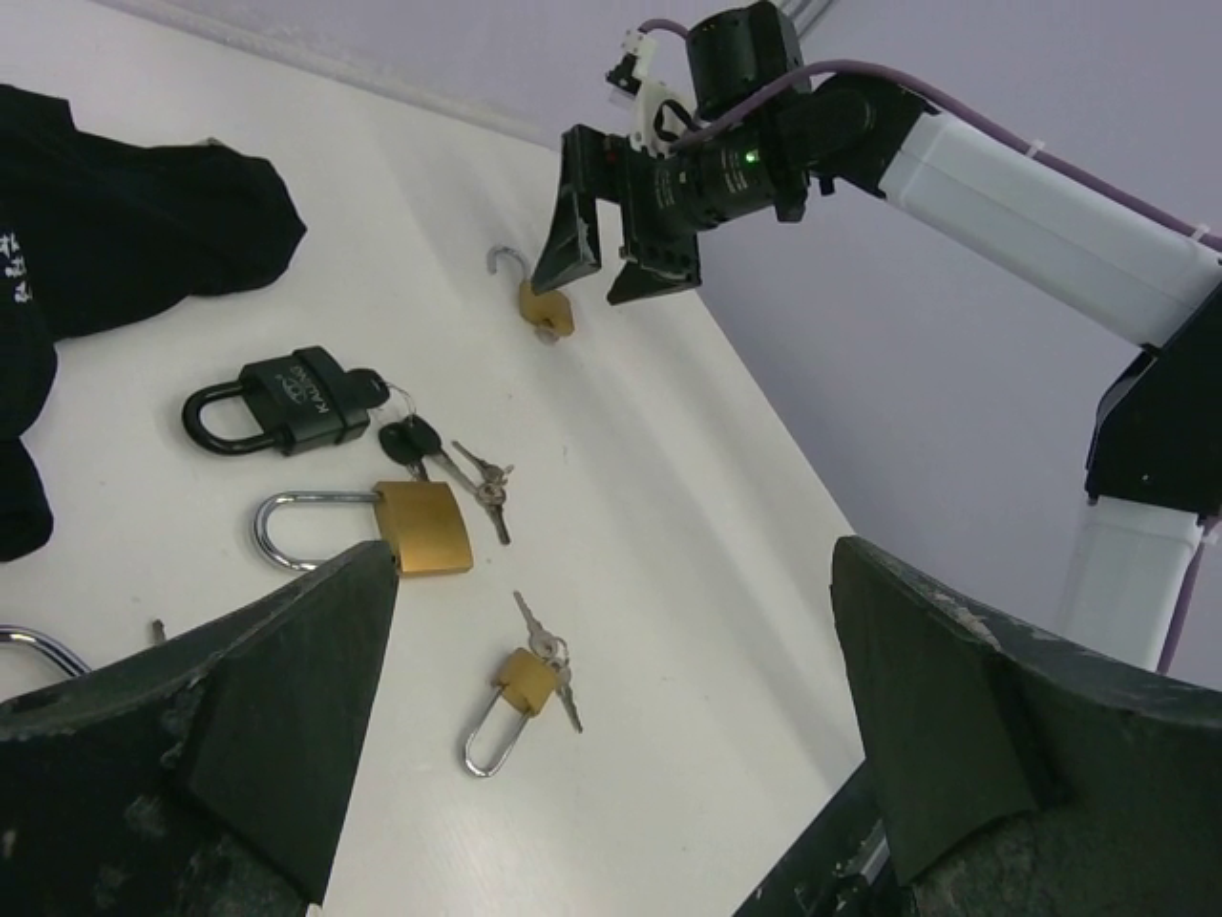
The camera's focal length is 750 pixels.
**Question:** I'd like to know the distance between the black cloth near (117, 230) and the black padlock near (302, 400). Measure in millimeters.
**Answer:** ~117 millimeters.

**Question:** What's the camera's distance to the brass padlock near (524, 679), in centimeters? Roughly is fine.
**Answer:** ~40 centimeters.

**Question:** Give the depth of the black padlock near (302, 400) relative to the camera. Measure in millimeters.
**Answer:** ~392 millimeters.

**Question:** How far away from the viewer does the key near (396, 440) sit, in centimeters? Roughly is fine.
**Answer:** ~45 centimeters.

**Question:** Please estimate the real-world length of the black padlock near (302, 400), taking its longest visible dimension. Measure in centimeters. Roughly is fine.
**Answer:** ~11 centimeters.

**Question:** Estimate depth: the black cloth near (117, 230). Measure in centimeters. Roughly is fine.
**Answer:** ~36 centimeters.

